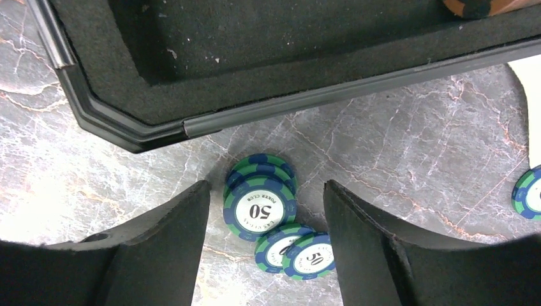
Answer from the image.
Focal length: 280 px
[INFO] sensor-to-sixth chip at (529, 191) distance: 17 cm.
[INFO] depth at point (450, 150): 16 cm.
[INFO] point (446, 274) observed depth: 5 cm.
